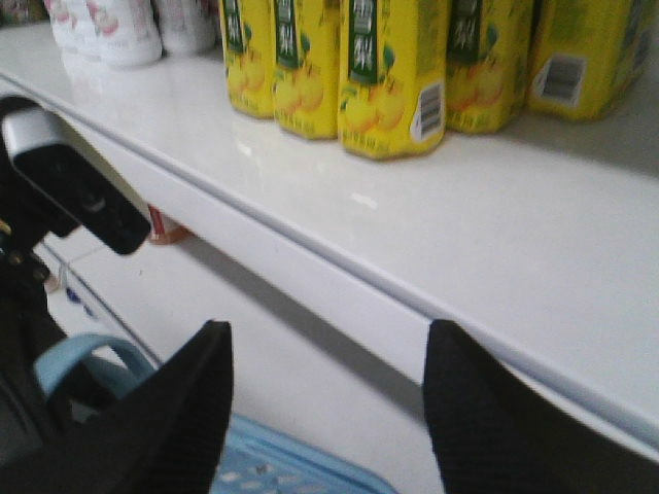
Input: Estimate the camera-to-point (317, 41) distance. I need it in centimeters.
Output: 31.9
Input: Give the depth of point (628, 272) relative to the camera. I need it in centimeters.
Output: 22.4
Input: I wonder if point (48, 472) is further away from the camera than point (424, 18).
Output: Nope
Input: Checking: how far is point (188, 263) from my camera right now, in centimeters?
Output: 78.6
